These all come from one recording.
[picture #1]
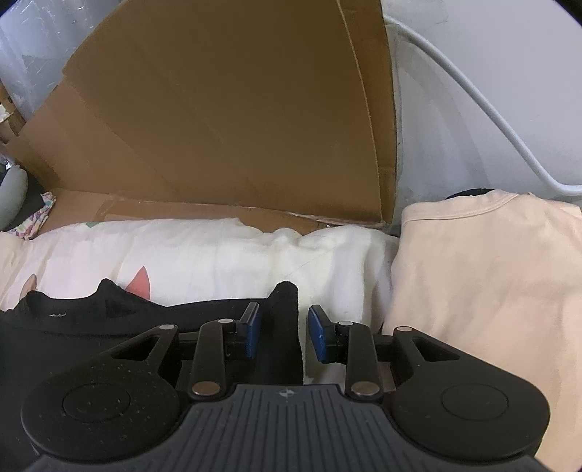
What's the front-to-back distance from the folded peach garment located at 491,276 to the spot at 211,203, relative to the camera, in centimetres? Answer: ~17.6 centimetres.
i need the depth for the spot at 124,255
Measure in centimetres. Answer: ~26.2 centimetres.
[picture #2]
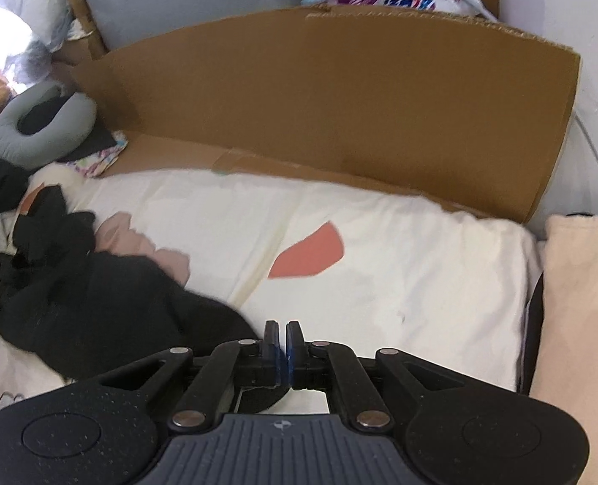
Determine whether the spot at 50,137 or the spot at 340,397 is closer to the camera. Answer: The spot at 340,397.
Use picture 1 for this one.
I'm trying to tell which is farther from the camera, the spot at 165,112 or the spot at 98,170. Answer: The spot at 98,170.
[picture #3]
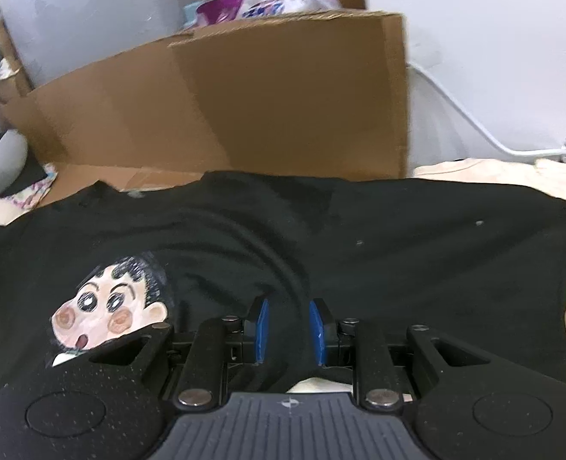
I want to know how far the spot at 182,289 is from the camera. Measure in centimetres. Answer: ~31.6 centimetres.
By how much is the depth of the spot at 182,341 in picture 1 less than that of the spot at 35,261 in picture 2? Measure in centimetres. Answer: 25.8 centimetres.
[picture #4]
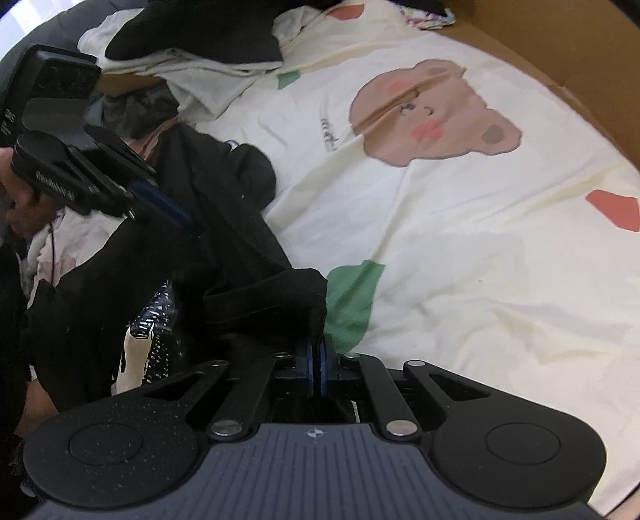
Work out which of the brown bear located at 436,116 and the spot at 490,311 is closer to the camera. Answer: The spot at 490,311.
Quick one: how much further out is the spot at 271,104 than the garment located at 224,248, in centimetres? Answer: ~14.6 centimetres.
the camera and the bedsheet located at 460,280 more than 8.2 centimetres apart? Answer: Yes.
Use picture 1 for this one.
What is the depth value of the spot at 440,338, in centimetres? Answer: ~10.4 centimetres.
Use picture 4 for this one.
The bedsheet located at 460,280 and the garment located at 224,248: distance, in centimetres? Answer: ~18.3 centimetres.
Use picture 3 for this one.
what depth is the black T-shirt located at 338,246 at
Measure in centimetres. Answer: ~29.5 centimetres.
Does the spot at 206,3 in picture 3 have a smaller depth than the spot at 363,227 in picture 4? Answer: No.
